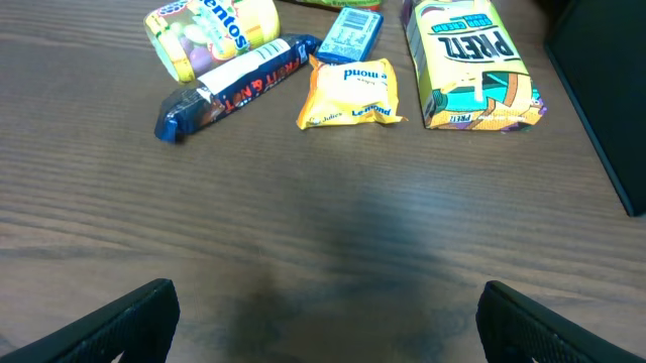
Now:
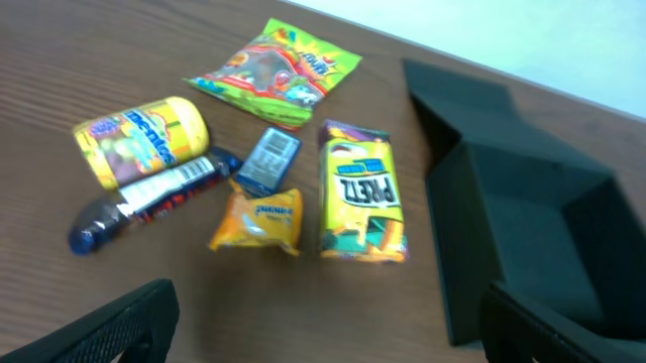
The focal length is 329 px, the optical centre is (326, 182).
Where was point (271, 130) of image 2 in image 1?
[346, 10]
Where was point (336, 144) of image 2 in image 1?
[426, 6]
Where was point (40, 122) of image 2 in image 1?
[120, 44]
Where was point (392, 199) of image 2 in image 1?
[508, 52]
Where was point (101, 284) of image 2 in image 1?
[192, 173]
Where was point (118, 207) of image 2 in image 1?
[198, 91]
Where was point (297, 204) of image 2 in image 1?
[389, 71]
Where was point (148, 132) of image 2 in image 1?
[216, 9]
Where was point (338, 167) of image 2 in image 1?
[433, 27]
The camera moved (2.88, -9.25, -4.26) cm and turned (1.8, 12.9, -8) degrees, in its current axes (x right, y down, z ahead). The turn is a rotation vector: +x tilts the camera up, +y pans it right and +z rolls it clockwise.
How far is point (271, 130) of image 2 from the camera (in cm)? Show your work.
In image 1: (346, 10)
Lens distortion: small
Without the rotation = (346, 10) rotated by (-1.8, -12.9, 8) degrees = (295, 22)
Parallax in y = 22 - 130 = -108 px
Pixels from centre = 22 - 182 = -160 px
Depth = (focal length · move down - pixels from centre · move ahead) / parallax = (329 · (-9.25) - (-160) · (-4.26)) / (-108) = (-3043.25 - 681.6) / (-108) = -3724.85 / (-108) = 34.5 cm
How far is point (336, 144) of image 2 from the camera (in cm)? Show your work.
In image 1: (426, 6)
Lens distortion: small
Without the rotation = (426, 6) rotated by (-1.8, -12.9, 8) degrees = (369, 37)
Parallax in y = 37 - 144 = -107 px
Pixels from centre = 37 - 182 = -145 px
Depth = (focal length · move down - pixels from centre · move ahead) / parallax = (329 · (-9.25) - (-145) · (-4.26)) / (-107) = (-3043.25 - 617.7) / (-107) = -3660.95 / (-107) = 34.2 cm
